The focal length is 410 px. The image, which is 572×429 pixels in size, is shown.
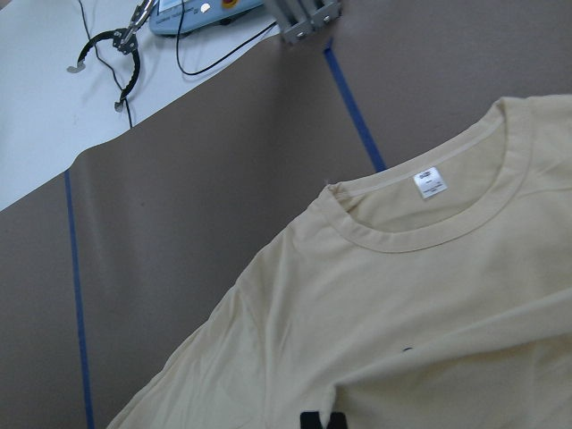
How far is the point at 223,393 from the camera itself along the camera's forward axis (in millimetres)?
394

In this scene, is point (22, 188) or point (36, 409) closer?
point (36, 409)

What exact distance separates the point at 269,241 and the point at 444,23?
273 millimetres

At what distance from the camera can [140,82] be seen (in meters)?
0.721

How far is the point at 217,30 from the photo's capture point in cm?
67.3

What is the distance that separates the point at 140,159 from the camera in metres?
0.528

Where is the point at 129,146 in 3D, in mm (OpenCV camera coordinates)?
(-208, -88, 544)

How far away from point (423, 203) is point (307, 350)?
16.5 centimetres

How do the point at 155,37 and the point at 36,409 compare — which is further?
the point at 155,37

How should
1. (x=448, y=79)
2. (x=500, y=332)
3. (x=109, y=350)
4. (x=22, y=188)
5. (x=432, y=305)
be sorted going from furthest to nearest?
(x=22, y=188) > (x=109, y=350) > (x=448, y=79) > (x=432, y=305) > (x=500, y=332)

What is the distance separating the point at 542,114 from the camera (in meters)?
0.338

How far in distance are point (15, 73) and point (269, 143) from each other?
0.775m

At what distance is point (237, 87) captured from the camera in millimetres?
490

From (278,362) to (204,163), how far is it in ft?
0.781

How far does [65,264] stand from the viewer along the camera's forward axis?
0.536m

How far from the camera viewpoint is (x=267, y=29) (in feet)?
2.054

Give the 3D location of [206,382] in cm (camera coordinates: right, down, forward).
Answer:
(-8.0, 16.6, 40.5)

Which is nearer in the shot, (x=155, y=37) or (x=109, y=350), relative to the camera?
(x=109, y=350)

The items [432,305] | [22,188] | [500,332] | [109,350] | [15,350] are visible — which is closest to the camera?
[500,332]

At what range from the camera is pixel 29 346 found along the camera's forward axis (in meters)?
0.526

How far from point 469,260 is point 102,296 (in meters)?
0.407

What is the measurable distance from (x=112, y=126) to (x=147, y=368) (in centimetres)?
45.0

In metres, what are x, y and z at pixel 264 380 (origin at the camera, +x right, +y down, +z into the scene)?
(-0.020, 0.153, 0.378)
